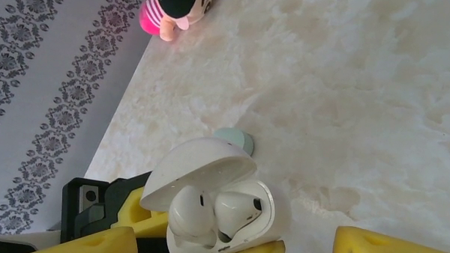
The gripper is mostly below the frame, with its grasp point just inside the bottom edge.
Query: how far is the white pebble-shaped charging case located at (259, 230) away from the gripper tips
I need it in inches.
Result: roughly 0.3in
